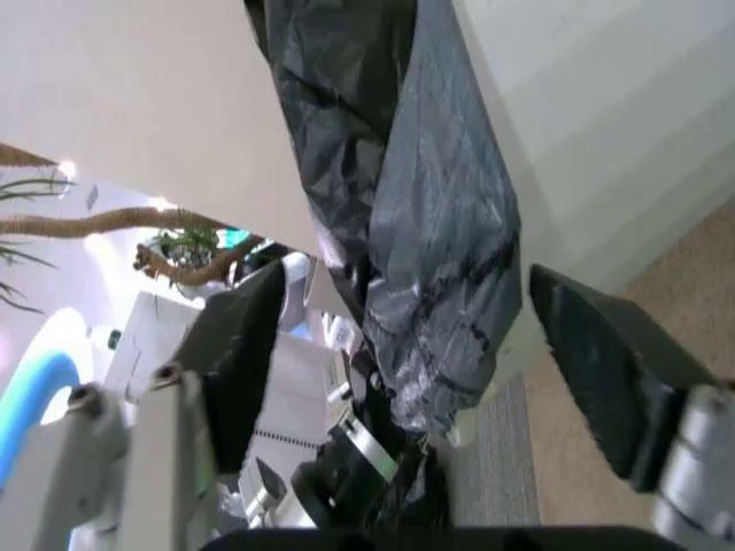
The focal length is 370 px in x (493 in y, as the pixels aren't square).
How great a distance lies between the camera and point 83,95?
62.2 centimetres

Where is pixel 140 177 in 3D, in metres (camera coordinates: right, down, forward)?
(-0.436, -0.148, 0.737)

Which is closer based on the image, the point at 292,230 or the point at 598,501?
the point at 598,501

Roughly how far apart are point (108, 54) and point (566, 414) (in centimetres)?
94.4

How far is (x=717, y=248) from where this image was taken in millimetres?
532

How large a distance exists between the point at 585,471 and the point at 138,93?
3.039ft

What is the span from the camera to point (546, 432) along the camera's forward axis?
2.567 ft

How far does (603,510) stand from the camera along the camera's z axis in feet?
2.025

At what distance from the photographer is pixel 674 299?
576 mm

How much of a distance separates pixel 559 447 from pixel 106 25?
3.152ft

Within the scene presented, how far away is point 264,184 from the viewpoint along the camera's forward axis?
72.3cm

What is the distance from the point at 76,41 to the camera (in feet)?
1.845

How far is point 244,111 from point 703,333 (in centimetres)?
74.9

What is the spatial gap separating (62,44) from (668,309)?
998 millimetres

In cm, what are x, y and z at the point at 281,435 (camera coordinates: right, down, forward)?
(-27.3, 41.6, 129.3)

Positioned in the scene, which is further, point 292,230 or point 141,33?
point 292,230

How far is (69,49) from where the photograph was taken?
0.570 metres

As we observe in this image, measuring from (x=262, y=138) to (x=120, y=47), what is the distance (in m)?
0.228

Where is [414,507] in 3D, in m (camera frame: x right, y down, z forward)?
(0.149, 0.481, 1.023)

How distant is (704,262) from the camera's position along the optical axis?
1.788ft
